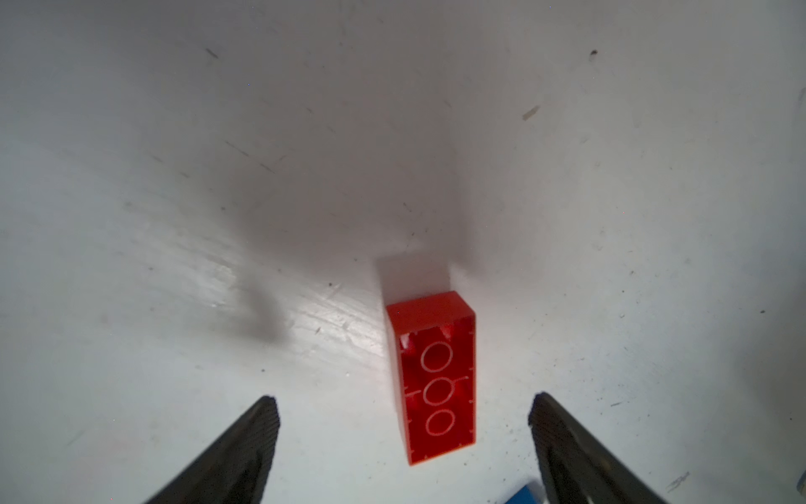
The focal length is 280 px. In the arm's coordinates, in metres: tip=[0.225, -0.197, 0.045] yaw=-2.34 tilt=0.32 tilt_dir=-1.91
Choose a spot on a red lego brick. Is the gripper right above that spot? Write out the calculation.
Red lego brick: at (436, 379)
Where the gripper would land: (379, 341)
Error right in the picture ≈ 0.018 m
Error up in the picture ≈ -0.006 m
Picture right, in the arm's axes = (cos(yaw), sin(yaw)) = (cos(-2.34), sin(-2.34)) = (-0.696, -0.718)
Picture up, in the arm's axes = (-sin(yaw), cos(yaw)) = (0.718, -0.696)
Move = error right × picture right + error up × picture up = 0.018 × (-0.696, -0.718) + (-0.006) × (0.718, -0.696) = (-0.017, -0.009) m
New position = tip + move = (0.225, -0.197) + (-0.017, -0.009) = (0.208, -0.206) m
Distance to move = √((-0.017)² + (-0.009)²) = 0.019 m
Lined up (within 0.02 m)? 0.019 < 0.02, so yes
